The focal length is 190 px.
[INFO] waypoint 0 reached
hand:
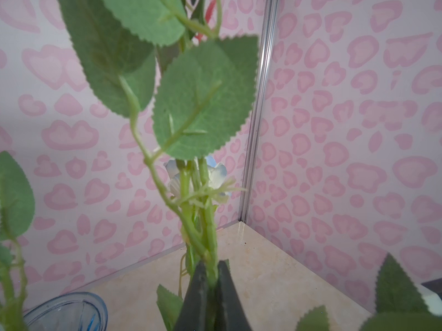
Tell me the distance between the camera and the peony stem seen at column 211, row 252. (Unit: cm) 8.7
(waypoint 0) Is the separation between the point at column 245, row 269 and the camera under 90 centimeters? Yes
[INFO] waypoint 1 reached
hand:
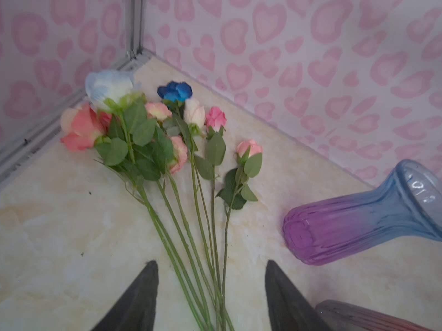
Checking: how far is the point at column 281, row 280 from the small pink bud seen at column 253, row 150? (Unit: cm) 34.8
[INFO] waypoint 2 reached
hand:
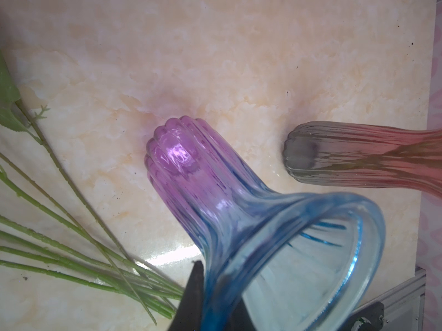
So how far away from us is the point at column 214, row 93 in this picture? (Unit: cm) 28.7
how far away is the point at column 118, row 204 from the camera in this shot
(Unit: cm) 24.8
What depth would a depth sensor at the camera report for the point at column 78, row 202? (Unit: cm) 22.9
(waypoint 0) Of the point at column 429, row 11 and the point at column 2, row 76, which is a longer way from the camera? point at column 429, row 11
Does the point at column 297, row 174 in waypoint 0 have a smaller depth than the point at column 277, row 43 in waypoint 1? No
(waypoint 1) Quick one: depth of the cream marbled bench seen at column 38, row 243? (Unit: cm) 23.2
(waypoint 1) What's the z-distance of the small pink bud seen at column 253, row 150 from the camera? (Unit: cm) 41.6
